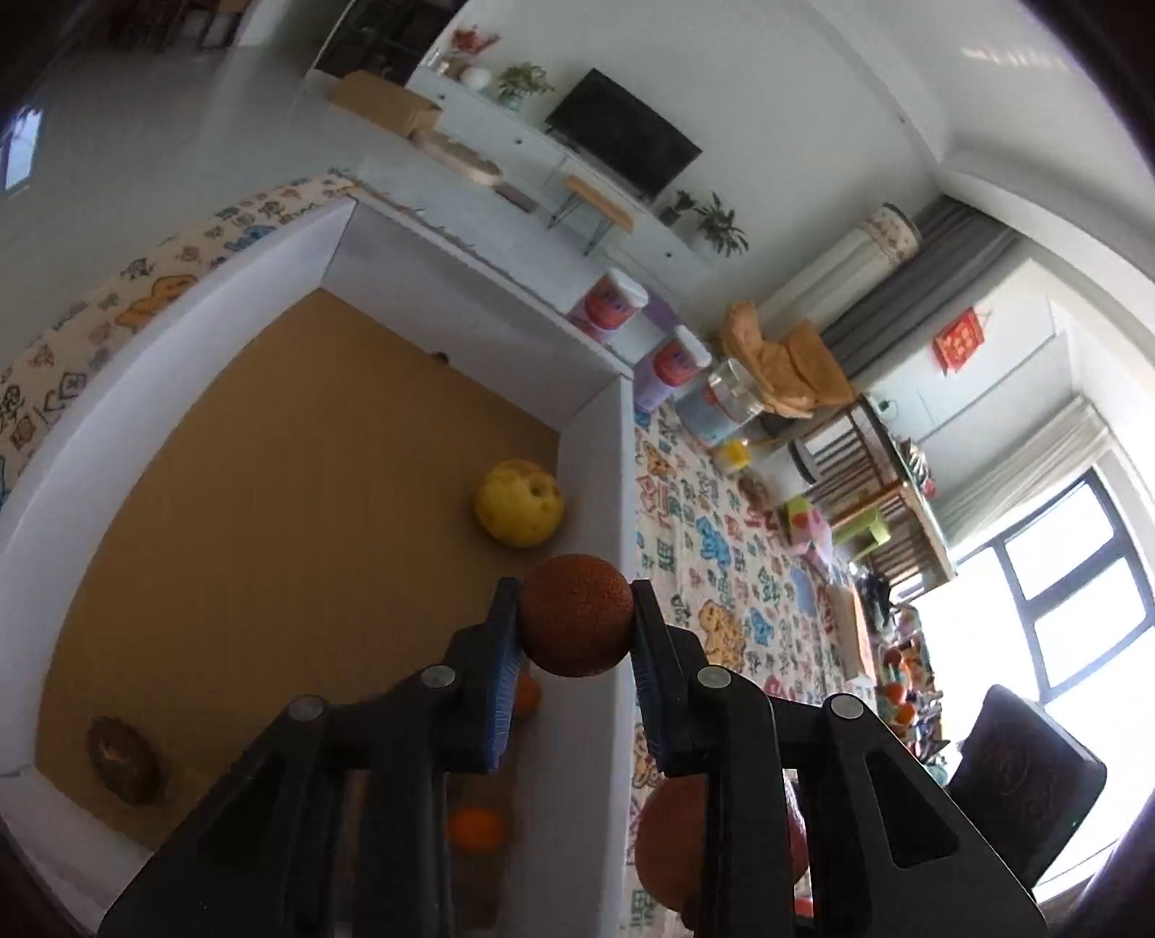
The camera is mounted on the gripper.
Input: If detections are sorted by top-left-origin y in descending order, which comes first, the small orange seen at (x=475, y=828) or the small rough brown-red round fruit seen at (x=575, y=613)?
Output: the small orange
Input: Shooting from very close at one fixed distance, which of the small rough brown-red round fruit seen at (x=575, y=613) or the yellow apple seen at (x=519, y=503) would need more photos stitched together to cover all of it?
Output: the yellow apple
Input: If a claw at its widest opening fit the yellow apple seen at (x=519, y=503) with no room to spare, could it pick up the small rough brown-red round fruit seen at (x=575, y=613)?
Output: yes
